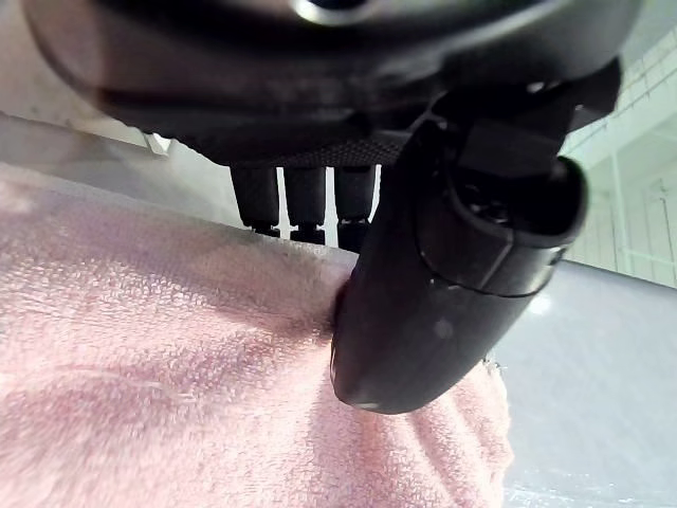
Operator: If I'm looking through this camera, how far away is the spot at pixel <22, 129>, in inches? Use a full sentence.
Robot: The distance from the camera to the spot at pixel <22, 129> is 7.6in.
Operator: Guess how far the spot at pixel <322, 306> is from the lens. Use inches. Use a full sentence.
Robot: The distance between the lens and the spot at pixel <322, 306> is 3.4in.
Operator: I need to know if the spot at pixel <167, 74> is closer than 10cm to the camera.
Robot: yes
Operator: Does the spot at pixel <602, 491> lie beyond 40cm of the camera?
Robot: no
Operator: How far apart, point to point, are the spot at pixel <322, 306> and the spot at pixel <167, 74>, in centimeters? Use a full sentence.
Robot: The spot at pixel <167, 74> lies at a distance from the spot at pixel <322, 306> of about 5.9cm.
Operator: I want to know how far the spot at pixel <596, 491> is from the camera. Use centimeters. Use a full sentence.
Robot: The depth of the spot at pixel <596, 491> is 19.6cm.
